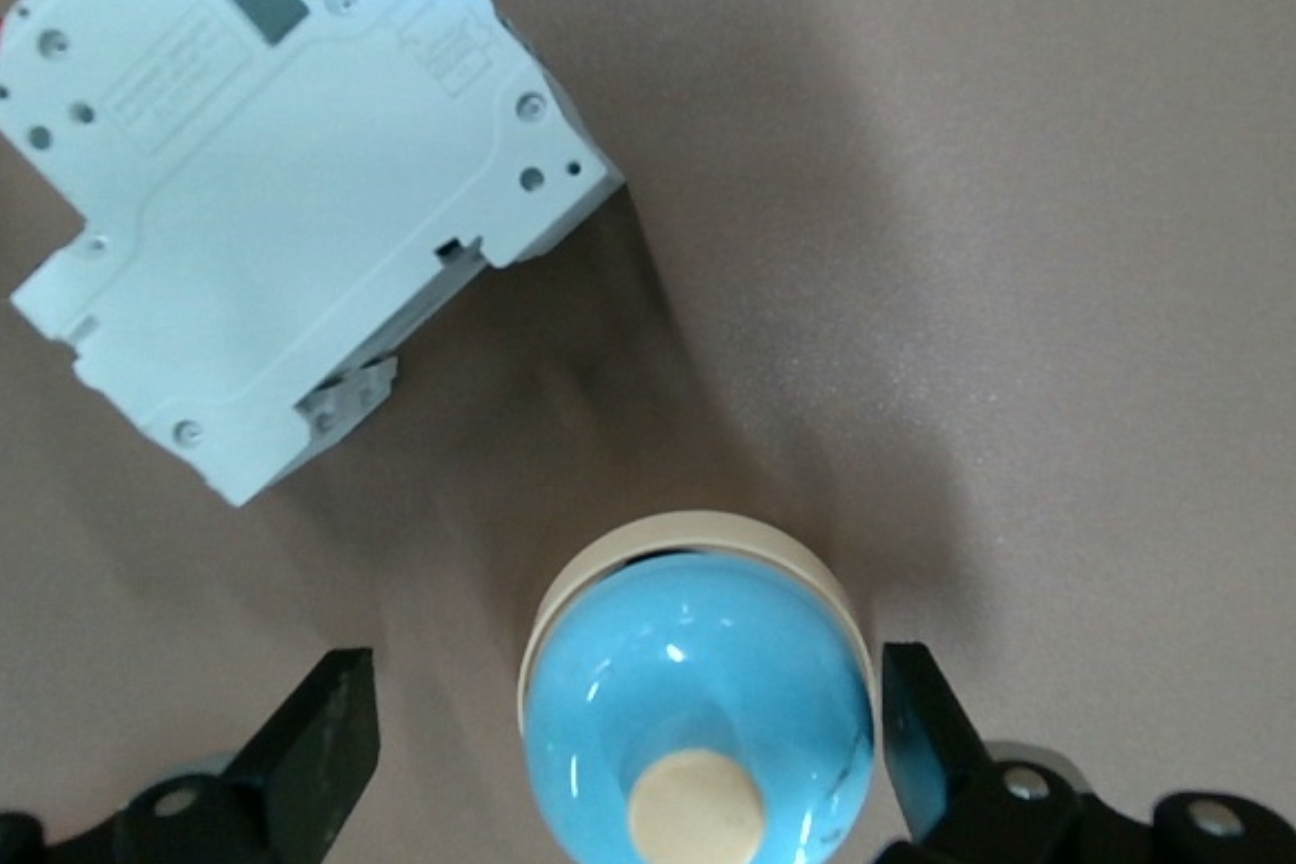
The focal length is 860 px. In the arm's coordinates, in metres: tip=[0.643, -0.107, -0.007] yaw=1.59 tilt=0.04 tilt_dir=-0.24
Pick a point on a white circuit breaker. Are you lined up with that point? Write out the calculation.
White circuit breaker: pixel (292, 149)
Spot straight below the gripper: (628, 660)
Offset right in the image ≈ -0.040 m
Offset up in the image ≈ 0.094 m
Image right, in the arm's axes = (cos(yaw), sin(yaw)) = (cos(1.59), sin(1.59)) = (-0.019, 1.000)
Image up, in the arm's axes = (-sin(yaw), cos(yaw)) = (-1.000, -0.019)
Move = offset right × image right + offset up × image up = -0.040 × (-0.019, 1.000) + 0.094 × (-1.000, -0.019) = (-0.093, -0.042) m
Target = tip + move = (0.643, -0.107) + (-0.093, -0.042) = (0.550, -0.149) m
Distance to move = √((-0.093)² + (-0.042)²) = 0.102 m
Lined up (within 0.02 m)? 0.102 ≥ 0.02, so no
